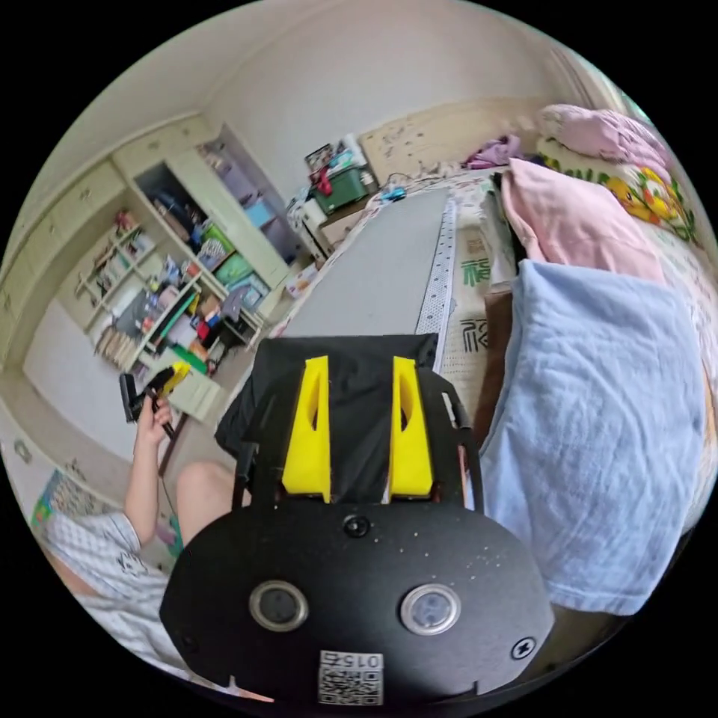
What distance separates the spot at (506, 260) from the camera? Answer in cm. 32.6
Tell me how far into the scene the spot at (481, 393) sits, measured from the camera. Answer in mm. 263
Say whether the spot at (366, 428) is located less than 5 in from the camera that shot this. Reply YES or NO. NO.
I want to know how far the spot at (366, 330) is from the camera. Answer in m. 0.458
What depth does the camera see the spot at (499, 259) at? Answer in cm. 33.5
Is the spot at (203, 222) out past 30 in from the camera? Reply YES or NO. YES.
